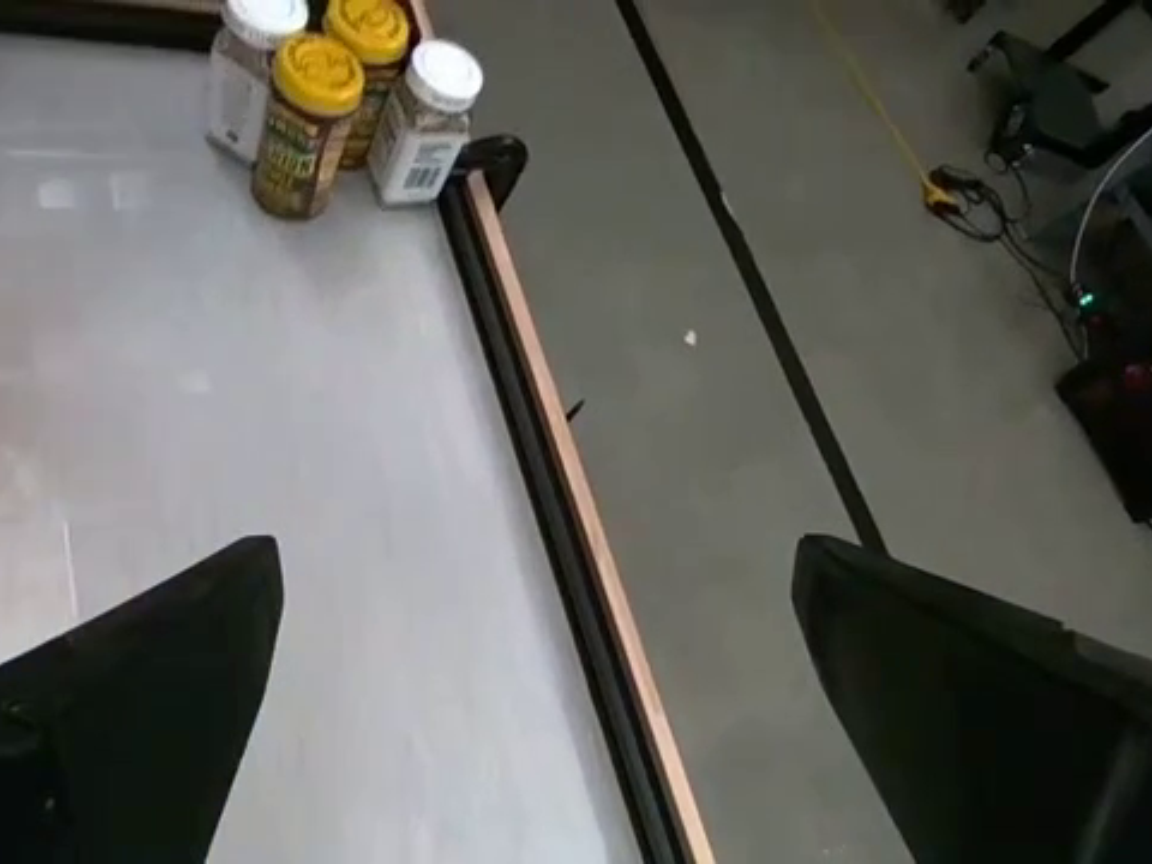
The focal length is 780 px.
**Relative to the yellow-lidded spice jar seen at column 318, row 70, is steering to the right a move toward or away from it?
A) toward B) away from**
B) away from

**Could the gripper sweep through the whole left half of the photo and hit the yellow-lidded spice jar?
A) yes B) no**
A) yes

